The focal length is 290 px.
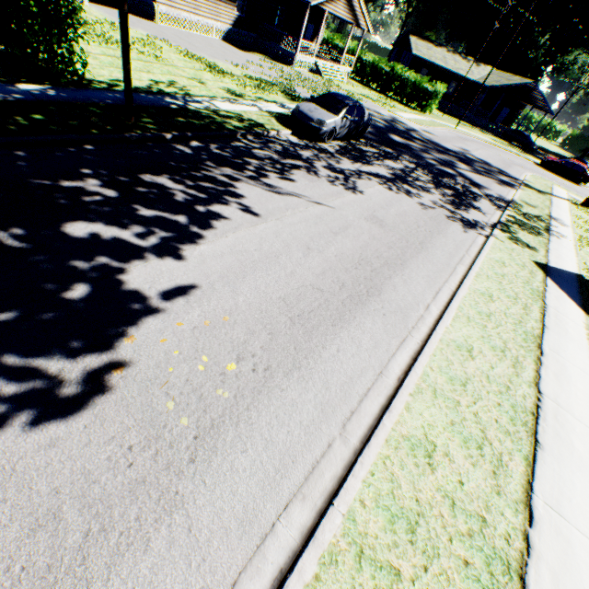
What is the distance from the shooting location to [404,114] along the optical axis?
89.6 feet

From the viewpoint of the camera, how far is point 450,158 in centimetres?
1966

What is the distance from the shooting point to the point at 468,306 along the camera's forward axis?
701 cm

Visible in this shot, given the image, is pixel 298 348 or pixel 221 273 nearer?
pixel 298 348

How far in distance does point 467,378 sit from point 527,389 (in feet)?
4.45

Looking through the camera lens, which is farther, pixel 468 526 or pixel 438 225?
pixel 438 225

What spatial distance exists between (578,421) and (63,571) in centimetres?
765

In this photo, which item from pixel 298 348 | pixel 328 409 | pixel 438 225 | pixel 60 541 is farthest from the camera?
pixel 438 225

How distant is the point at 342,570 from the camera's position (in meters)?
2.86

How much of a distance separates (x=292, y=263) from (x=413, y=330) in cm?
282

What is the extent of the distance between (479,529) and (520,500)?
928mm

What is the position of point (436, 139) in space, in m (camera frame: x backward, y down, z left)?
(-23.44, -12.34, -11.32)

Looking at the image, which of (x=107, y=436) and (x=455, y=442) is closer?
(x=107, y=436)

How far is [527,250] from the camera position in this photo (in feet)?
36.5

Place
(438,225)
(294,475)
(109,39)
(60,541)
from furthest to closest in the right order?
(109,39), (438,225), (294,475), (60,541)

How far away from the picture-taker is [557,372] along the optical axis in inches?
246

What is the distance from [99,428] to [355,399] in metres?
3.24

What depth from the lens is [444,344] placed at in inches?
226

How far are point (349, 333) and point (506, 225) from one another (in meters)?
11.5

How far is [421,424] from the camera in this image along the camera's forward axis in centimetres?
429

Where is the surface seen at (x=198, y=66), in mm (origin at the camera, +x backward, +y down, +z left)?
(-16016, -12387, 5230)

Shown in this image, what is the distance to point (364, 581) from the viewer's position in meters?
2.85

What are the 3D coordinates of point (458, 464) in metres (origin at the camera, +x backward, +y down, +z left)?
(-4.03, 2.32, -2.25)
